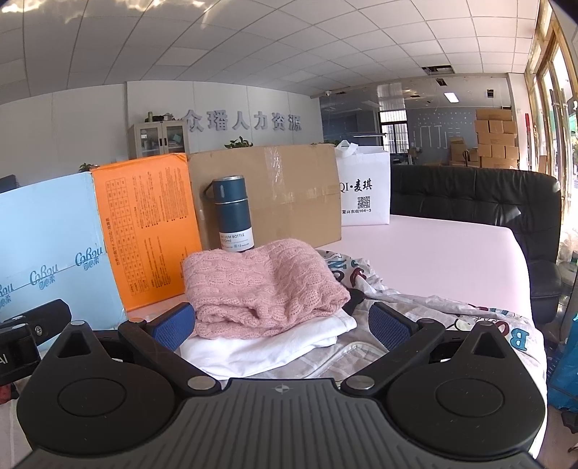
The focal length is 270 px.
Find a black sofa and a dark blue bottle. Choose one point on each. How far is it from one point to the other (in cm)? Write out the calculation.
Black sofa: pixel (481, 202), depth ≈ 132.2 cm
Dark blue bottle: pixel (233, 213), depth ≈ 50.1 cm
Difference in the image plane ≈ 134.9 cm
Depth difference = 132.2 − 50.1 = 82.1 cm
Total distance = √(difference in the image plane² + depth difference²) = √(134.9² + 82.1²) = 157.9 cm
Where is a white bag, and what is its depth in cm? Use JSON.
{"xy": [365, 191], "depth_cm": 83.7}
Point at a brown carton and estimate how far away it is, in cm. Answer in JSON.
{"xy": [275, 191], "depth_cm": 63.1}
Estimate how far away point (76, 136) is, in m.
2.80
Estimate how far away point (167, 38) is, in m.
2.20
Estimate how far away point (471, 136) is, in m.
4.98
